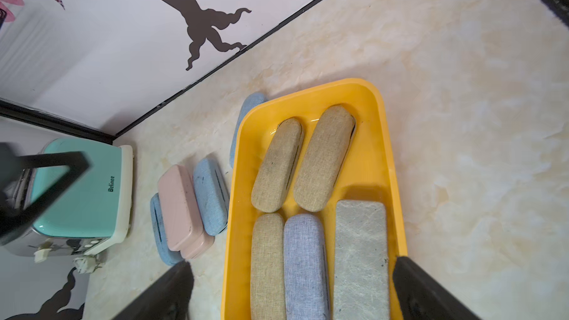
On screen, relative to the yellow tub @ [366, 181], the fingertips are lower.
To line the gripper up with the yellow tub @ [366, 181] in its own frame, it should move 111 mm right and 96 mm down.
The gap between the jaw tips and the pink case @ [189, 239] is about 375 mm.
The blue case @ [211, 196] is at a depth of 430 mm.
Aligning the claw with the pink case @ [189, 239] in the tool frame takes 201 mm left and 224 mm down.
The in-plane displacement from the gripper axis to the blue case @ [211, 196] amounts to 171 mm left and 176 mm down.
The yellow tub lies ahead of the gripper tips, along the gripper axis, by 216 mm.
